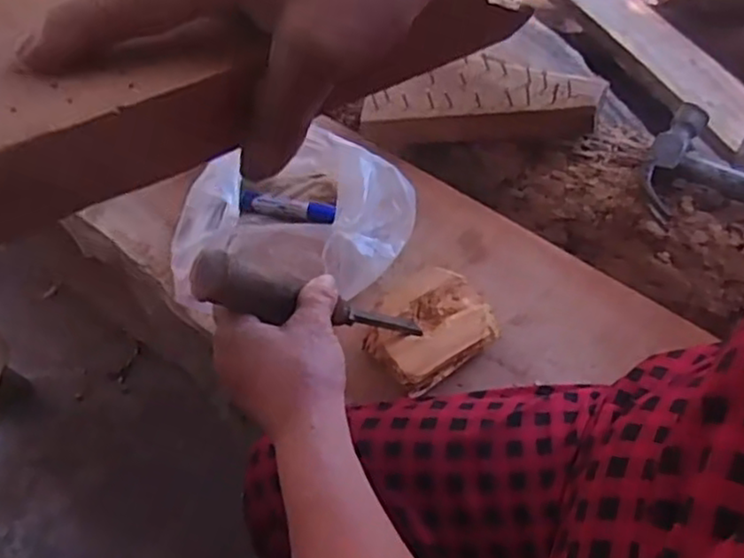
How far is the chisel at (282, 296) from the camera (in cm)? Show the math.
Endpoints: (199, 254), (422, 335)
True size: about 16.7 cm
Apparent size = sqrt((422 - 199)^2 + (335 - 254)^2) = 237 px
Focal length: about 690 px
Depth = focal length * true size / apparent size = 690 * 16.7 / 237 = 48.6 cm
